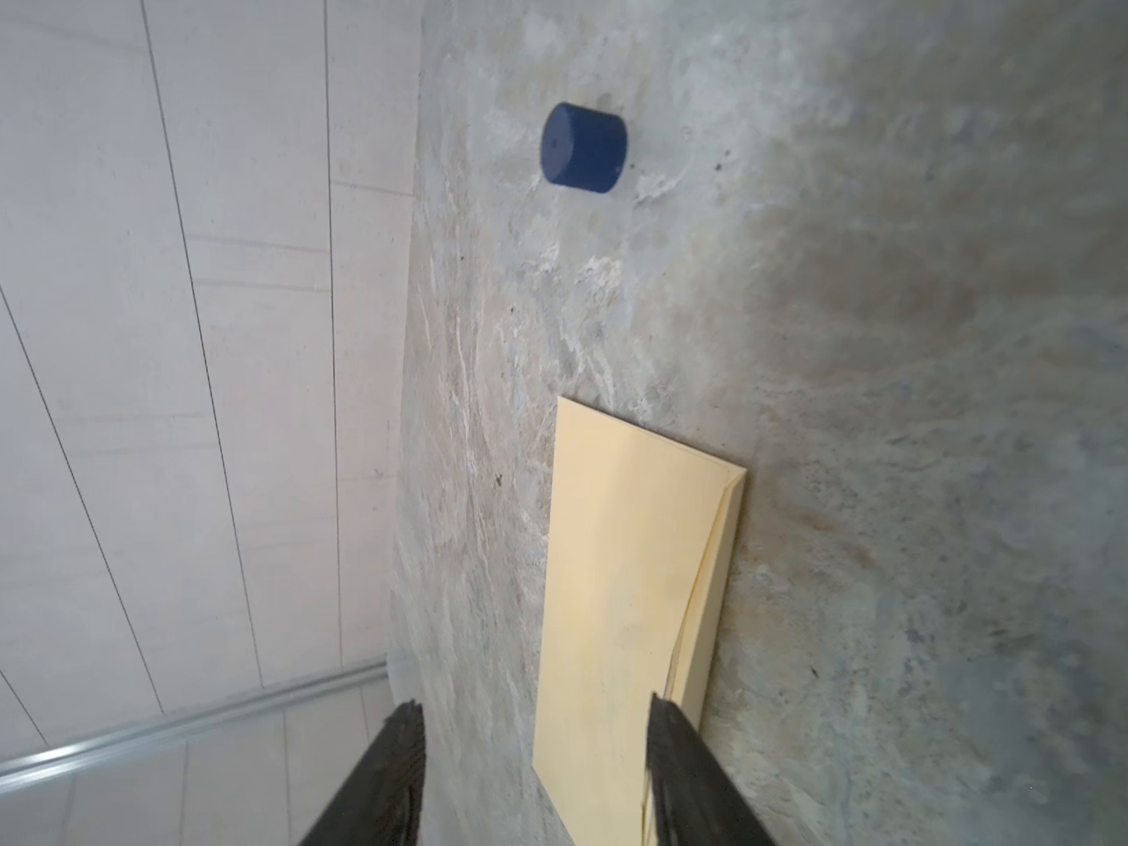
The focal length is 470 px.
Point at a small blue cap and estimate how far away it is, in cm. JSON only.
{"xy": [582, 133], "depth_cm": 17.3}
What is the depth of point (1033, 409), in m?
0.088
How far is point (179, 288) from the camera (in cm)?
44.8
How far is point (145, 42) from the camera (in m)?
0.354
